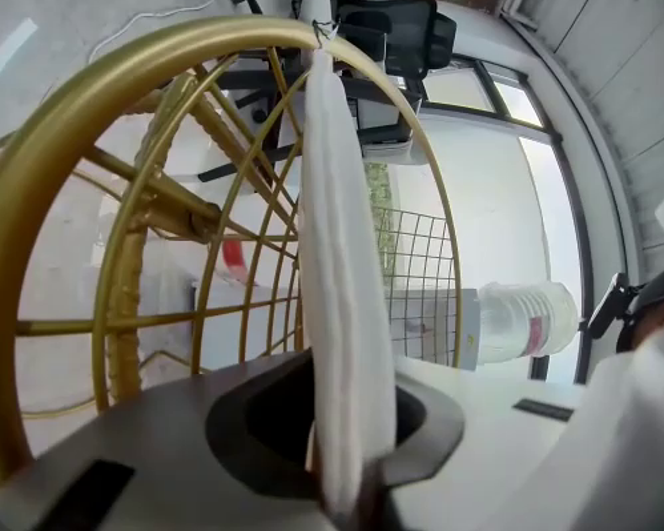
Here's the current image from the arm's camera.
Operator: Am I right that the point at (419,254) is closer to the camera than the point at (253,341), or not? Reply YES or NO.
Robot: NO.
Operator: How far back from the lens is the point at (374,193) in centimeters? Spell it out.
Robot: One hundred thirty centimetres.
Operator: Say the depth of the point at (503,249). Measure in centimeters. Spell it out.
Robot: One hundred sixteen centimetres.
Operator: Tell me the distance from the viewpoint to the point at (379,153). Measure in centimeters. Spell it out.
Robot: Forty-two centimetres.
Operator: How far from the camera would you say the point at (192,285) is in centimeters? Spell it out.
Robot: Fifty-three centimetres.
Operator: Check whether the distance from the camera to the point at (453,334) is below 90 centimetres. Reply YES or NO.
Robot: YES.
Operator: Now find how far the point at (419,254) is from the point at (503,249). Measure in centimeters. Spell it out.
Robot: Sixty-four centimetres.
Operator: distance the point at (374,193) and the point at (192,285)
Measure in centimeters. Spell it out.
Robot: One hundred nineteen centimetres.
